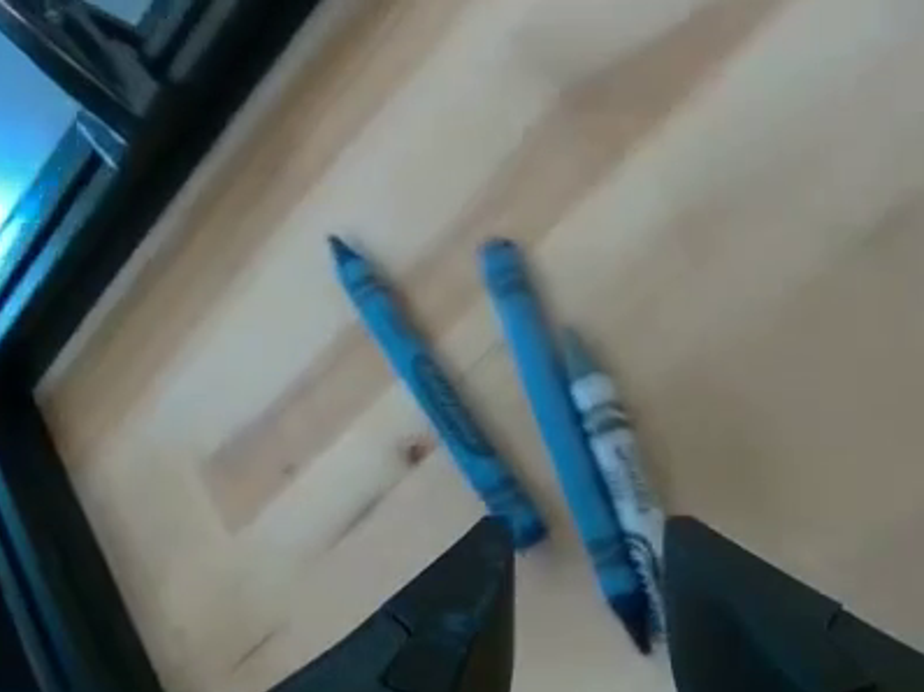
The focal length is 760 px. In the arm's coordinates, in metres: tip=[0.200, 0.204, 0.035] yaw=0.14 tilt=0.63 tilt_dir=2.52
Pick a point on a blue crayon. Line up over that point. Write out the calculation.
Blue crayon: pixel (493, 484)
Going straight down, the gripper lands at: (685, 534)
Offset right in the image ~ -0.041 m
Offset up in the image ~ 0.010 m
Image right, in the arm's axes = (cos(yaw), sin(yaw)) = (cos(0.14), sin(0.14)) = (0.990, 0.140)
Image up, in the arm's axes = (-sin(yaw), cos(yaw)) = (-0.140, 0.990)
Move = offset right * image right + offset up * image up = -0.041 * (0.990, 0.140) + 0.010 * (-0.140, 0.990) = (-0.042, 0.004) m
Goal = tip + move = (0.200, 0.204) + (-0.042, 0.004) = (0.158, 0.208) m
Length of the move = sqrt((-0.042)**2 + 0.004**2) = 0.042 m
Already lined up (within 0.02 m)? 0.042 >= 0.02, so no
